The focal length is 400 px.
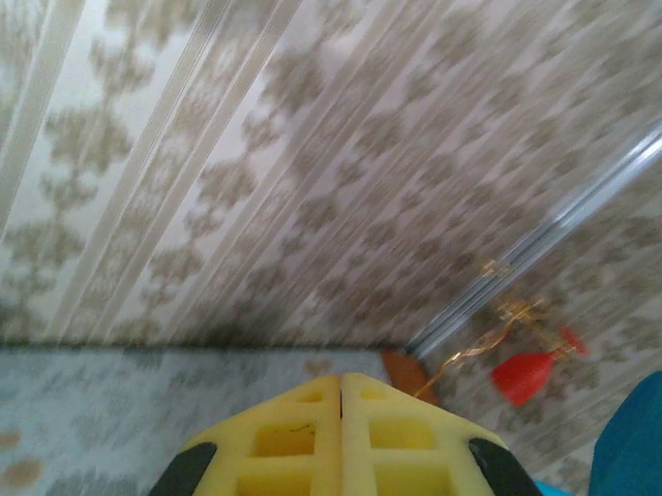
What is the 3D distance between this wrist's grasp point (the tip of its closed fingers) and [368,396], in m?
0.014

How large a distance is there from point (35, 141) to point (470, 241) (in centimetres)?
69.7

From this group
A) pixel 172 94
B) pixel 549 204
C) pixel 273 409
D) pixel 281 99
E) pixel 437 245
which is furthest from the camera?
pixel 549 204

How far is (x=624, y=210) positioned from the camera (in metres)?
0.798

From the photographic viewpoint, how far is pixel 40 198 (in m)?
0.375

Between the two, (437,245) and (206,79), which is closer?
(206,79)

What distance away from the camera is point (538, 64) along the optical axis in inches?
20.61

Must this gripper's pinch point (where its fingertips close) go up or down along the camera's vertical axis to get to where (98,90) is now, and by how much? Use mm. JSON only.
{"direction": "up", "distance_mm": 166}

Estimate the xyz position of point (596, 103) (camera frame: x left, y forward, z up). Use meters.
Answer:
(-0.420, 0.640, 0.233)

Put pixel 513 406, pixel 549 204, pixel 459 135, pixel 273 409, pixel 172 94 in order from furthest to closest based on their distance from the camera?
pixel 513 406, pixel 549 204, pixel 459 135, pixel 172 94, pixel 273 409

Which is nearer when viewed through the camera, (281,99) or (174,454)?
(281,99)

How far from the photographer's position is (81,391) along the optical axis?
0.483 meters

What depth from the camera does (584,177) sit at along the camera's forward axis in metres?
0.801

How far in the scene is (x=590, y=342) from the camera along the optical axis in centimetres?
80.1

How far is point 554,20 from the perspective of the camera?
482 mm

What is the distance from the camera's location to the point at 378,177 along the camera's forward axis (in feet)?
1.807

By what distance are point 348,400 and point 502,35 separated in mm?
515

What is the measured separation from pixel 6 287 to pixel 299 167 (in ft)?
1.123

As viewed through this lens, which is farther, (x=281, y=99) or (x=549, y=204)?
(x=549, y=204)

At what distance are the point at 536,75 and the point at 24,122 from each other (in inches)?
22.88

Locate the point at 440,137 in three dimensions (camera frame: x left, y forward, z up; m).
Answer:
(-0.143, 0.546, 0.151)

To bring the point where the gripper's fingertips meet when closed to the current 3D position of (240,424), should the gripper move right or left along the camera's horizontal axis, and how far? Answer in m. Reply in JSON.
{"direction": "left", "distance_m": 0.018}

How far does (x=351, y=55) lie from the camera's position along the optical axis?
404mm

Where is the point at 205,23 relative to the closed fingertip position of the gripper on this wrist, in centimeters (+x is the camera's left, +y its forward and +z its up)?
(10.8, 23.5, 22.0)

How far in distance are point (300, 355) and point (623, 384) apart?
0.612m

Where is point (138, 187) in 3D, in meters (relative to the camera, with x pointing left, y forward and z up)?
(0.201, 0.409, 0.062)

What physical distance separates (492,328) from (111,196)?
0.835 meters
